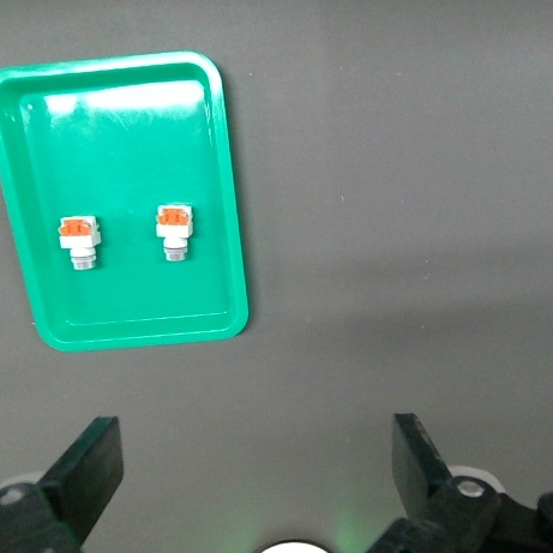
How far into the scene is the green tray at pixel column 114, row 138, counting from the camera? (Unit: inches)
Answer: 21.3 inches
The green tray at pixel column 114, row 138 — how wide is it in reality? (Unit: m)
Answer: 0.262 meters
